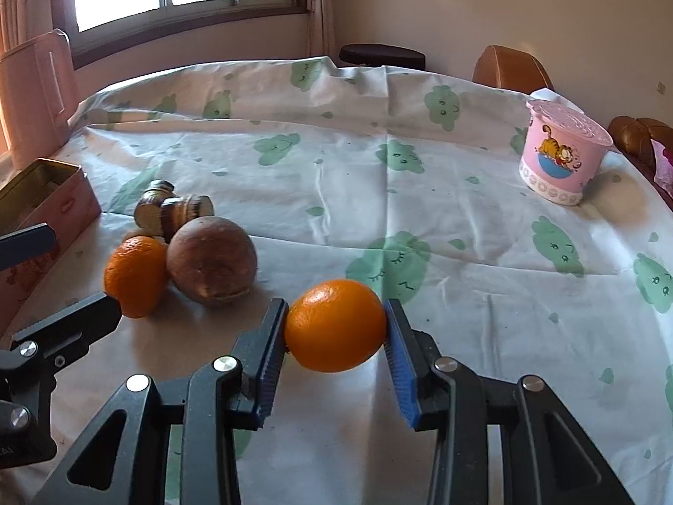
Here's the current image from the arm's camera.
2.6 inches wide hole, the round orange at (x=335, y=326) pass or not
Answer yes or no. yes
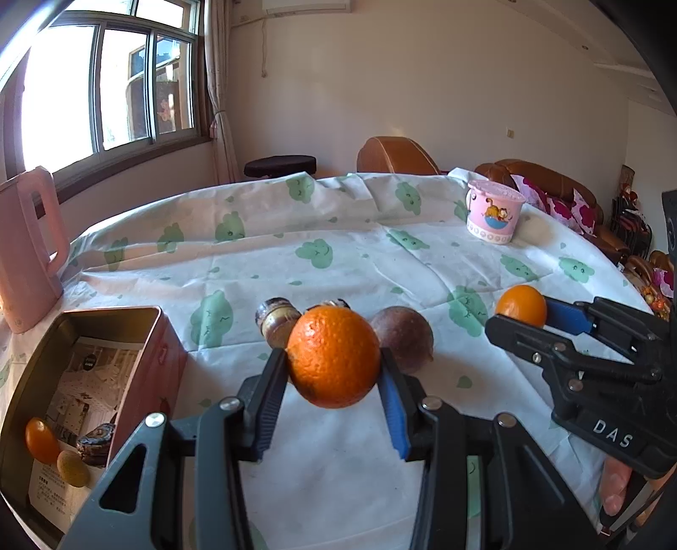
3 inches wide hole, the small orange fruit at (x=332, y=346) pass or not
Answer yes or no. yes
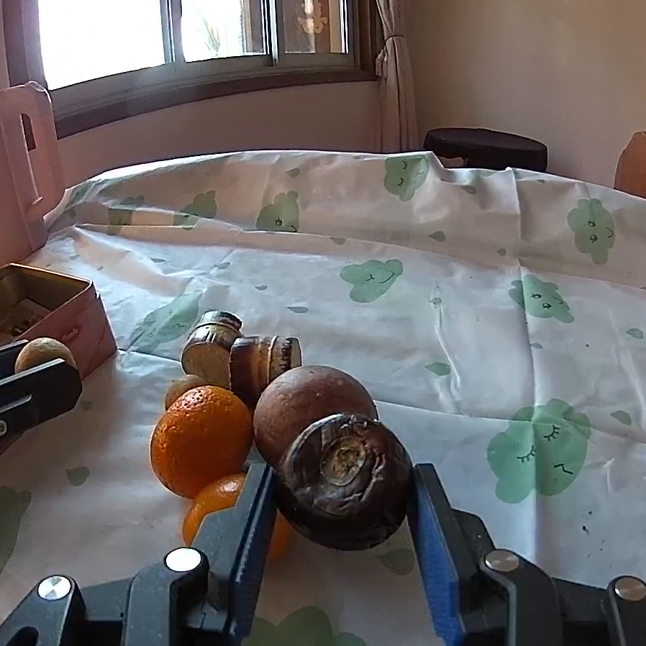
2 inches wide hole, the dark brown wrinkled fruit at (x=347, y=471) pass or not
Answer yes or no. yes
